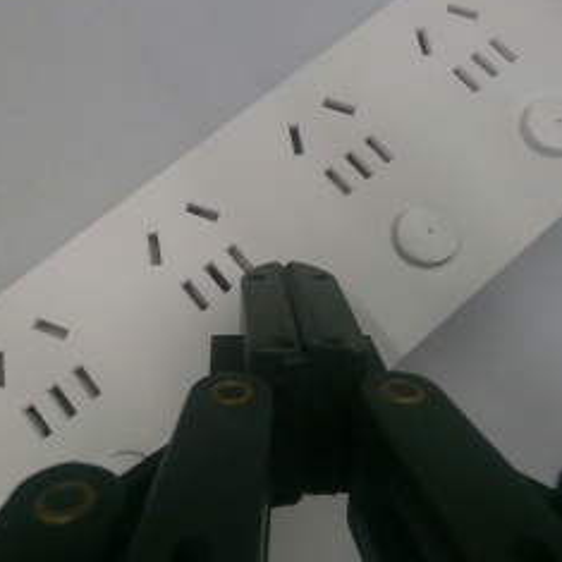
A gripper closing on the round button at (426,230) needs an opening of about 14 mm.
